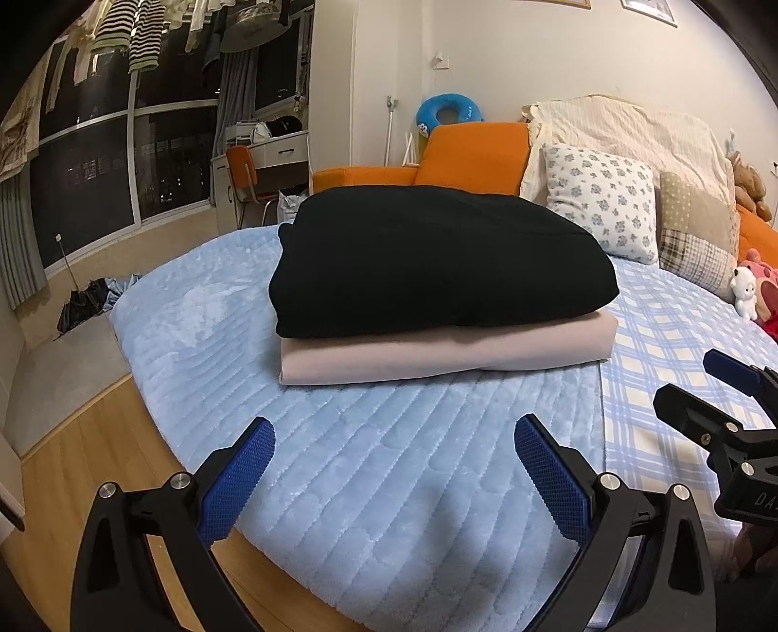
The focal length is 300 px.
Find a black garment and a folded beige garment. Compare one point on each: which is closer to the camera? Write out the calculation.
Black garment: pixel (438, 263), depth ≈ 19.1 cm
Folded beige garment: pixel (448, 353), depth ≈ 21.8 cm
Comparison: 19.1 < 21.8
Closer: black garment
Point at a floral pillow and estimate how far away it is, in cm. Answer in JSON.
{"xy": [603, 202], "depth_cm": 66.9}
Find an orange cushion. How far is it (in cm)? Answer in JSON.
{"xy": [477, 151], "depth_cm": 99.1}
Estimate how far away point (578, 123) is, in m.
0.842
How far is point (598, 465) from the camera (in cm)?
15.1
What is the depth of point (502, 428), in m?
0.190
